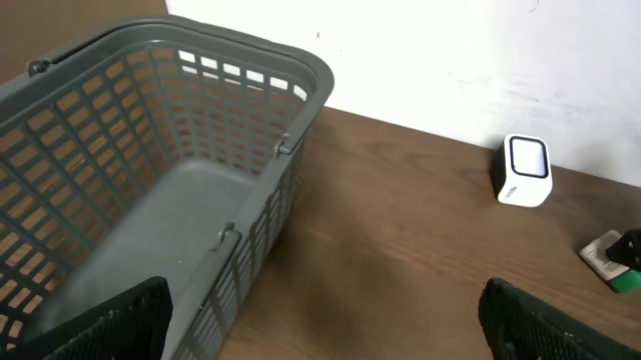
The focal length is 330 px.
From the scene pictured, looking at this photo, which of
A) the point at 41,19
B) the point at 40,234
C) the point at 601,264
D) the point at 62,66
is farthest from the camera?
the point at 601,264

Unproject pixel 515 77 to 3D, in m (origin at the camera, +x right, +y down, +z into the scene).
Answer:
(0.366, -0.196, 0.615)

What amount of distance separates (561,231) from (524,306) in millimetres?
671

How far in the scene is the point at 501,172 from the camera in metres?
0.63

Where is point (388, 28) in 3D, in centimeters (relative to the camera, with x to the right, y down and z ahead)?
(12.4, -29.0, 61.8)

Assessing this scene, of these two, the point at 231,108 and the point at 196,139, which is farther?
the point at 196,139

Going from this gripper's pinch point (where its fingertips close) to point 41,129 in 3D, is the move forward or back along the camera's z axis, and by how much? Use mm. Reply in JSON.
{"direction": "forward", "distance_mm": 255}

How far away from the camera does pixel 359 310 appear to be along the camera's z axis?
48.7cm

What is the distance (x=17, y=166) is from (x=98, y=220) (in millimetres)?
147

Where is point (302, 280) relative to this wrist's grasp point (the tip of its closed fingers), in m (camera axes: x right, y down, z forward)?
(-0.031, 0.123, 0.413)

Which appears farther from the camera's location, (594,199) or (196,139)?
(594,199)

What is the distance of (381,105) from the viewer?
29.27 inches

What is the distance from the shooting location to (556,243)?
0.59m

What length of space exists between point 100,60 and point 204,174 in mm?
252

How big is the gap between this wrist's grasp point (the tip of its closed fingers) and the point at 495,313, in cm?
4.8

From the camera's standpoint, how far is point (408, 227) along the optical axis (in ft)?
1.93

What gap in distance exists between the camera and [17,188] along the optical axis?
358 mm

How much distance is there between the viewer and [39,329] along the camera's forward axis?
409mm

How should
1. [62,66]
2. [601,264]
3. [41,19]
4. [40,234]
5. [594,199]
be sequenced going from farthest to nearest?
[594,199]
[601,264]
[41,19]
[40,234]
[62,66]

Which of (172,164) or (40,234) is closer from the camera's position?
(40,234)

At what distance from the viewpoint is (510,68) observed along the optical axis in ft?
1.99

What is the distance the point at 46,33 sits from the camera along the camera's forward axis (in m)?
0.49

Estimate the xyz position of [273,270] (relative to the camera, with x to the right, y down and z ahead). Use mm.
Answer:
(-78, 143, 515)

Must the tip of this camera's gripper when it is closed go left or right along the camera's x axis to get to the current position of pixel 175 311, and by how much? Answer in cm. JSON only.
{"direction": "left", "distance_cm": 8.9}

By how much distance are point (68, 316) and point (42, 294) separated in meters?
0.04

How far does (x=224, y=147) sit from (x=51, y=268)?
293 millimetres

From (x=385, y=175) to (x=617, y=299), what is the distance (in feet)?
1.42
